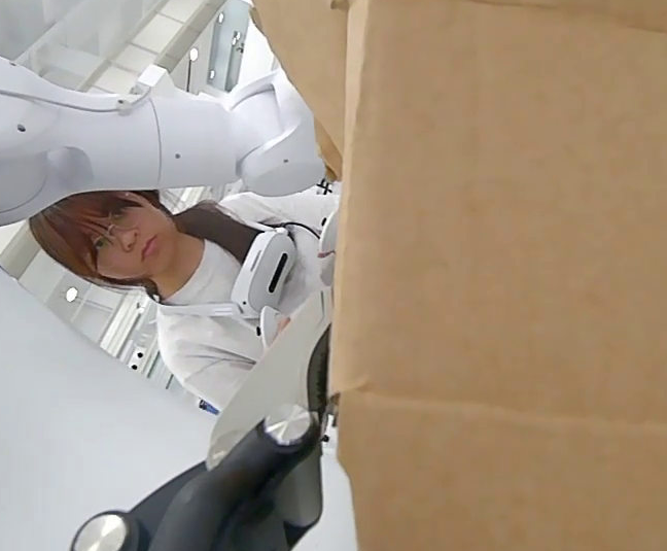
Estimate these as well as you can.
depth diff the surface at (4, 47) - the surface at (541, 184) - 438.4 centimeters
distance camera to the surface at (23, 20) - 450.3 centimeters
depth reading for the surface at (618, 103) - 7.5 centimeters
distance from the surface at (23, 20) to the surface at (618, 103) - 576.3 centimeters
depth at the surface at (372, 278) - 6.4 centimeters
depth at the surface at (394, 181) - 7.1 centimeters
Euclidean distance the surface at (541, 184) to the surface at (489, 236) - 1.2 centimeters
